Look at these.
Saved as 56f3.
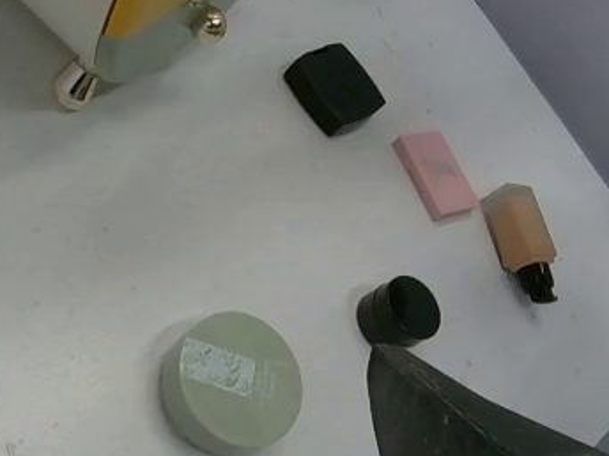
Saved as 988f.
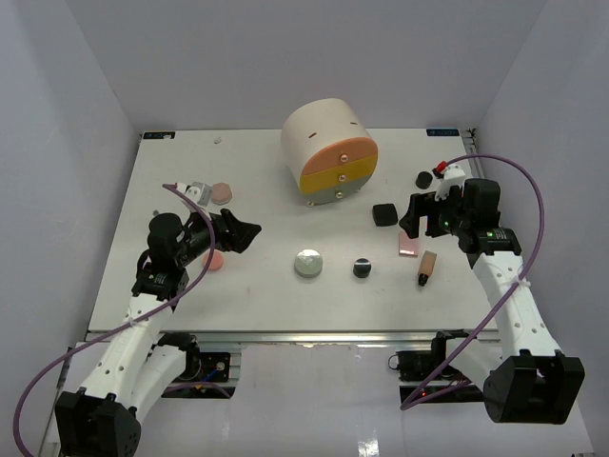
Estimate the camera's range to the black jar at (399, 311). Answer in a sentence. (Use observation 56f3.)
The camera sees the black jar at (399, 311) at a depth of 45.5 cm.

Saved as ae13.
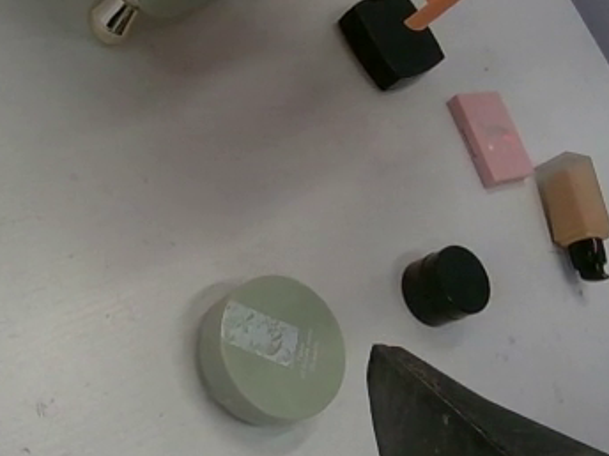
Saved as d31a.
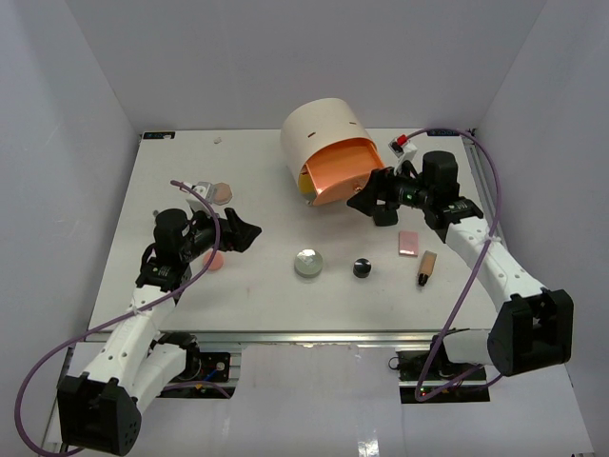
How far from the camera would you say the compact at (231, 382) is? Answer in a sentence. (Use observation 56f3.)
From where the picture was taken, the compact at (231, 382) is about 36.3 cm away.

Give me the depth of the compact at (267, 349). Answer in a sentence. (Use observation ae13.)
The camera depth at the compact at (267, 349) is 34.7 cm.

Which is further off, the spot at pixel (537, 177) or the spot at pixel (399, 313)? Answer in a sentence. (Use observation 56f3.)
Checking the spot at pixel (537, 177) against the spot at pixel (399, 313), the farther from the camera turns out to be the spot at pixel (537, 177).

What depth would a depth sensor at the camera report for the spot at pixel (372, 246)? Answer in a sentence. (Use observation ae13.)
The camera sees the spot at pixel (372, 246) at a depth of 45.8 cm.

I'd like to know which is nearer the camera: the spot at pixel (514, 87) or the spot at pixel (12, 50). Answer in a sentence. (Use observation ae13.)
Of the two, the spot at pixel (514, 87) and the spot at pixel (12, 50), the one nearest the camera is the spot at pixel (12, 50).

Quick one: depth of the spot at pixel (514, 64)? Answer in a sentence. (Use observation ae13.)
Seen from the camera, the spot at pixel (514, 64) lies at a depth of 63.8 cm.

